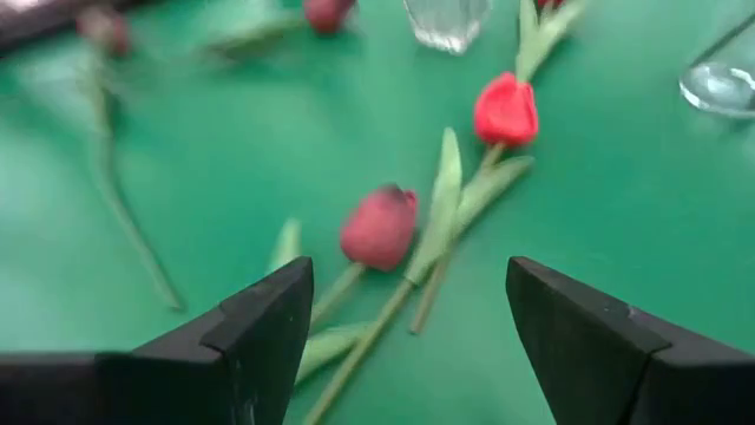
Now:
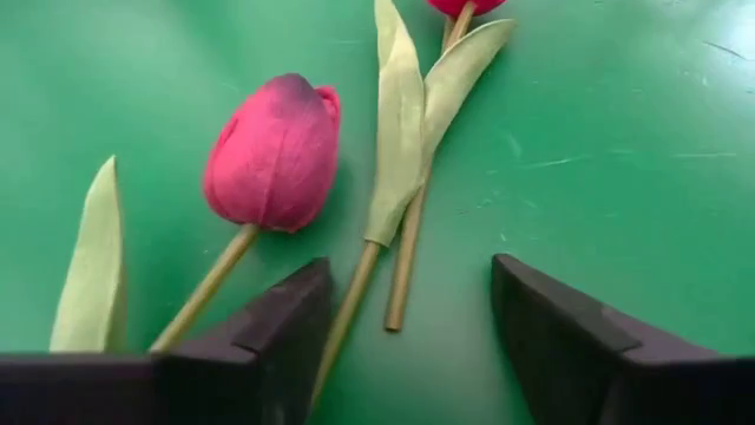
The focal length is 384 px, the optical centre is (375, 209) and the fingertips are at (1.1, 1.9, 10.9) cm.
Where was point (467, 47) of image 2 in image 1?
[493, 176]
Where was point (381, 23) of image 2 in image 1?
[444, 154]
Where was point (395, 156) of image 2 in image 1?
[432, 236]
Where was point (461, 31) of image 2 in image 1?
[493, 161]
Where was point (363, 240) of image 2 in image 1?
[406, 278]
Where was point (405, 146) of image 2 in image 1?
[439, 230]
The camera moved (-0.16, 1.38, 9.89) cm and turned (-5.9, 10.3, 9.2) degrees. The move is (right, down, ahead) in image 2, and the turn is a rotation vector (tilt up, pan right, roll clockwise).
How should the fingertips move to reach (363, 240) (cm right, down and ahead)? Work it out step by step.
Match in image 1: (406, 278)
Lens distortion: too large to triangulate
Depth by eye ≈ 10.9 cm
Right of the camera = (x - centre x) × depth / focal length = (363 - 375) × 10.9 / 384 = -0.3 cm
Down from the camera = (y - centre y) × depth / focal length = (240 - 209) × 10.9 / 384 = 0.9 cm
From the fingertips = (right, down, depth) - fingertips = (-0.3, 0.9, 10.9) - (1.1, 1.9, 10.9) = (-1.4, -1.0, 0.0) cm
Between the fingers? yes
